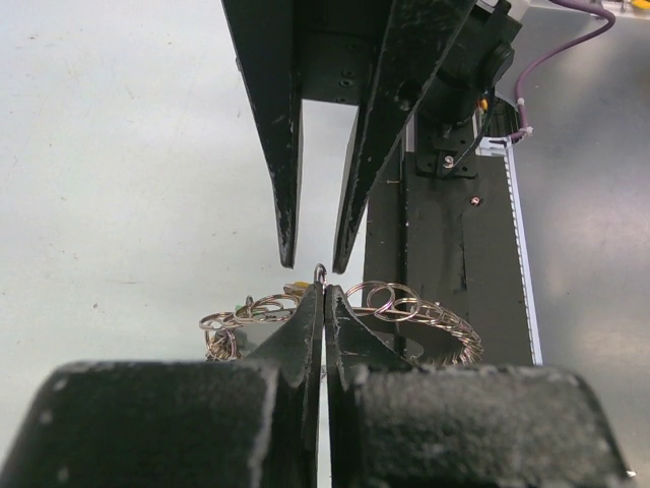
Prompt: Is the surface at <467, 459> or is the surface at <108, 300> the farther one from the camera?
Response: the surface at <108, 300>

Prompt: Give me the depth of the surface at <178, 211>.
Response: ~41.5 cm

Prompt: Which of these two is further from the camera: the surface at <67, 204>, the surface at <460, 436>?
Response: the surface at <67, 204>

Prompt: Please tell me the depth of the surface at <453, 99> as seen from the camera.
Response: ~43.9 cm

